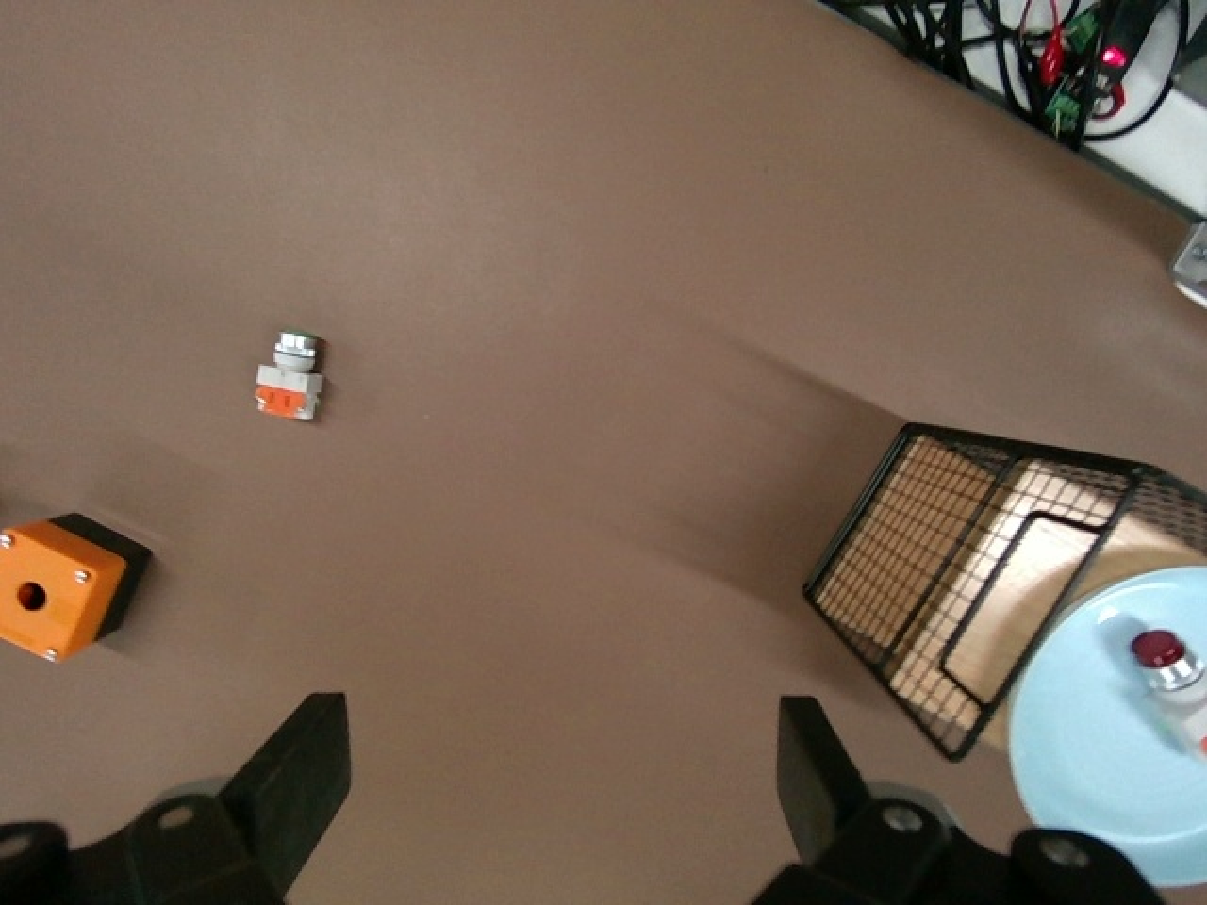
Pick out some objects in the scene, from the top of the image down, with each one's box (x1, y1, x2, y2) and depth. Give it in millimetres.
white orange switch: [255, 330, 324, 420]; 531 mm
black wire basket: [803, 424, 1207, 762]; 415 mm
orange box: [0, 513, 151, 662]; 513 mm
light blue plate: [1009, 568, 1207, 886]; 416 mm

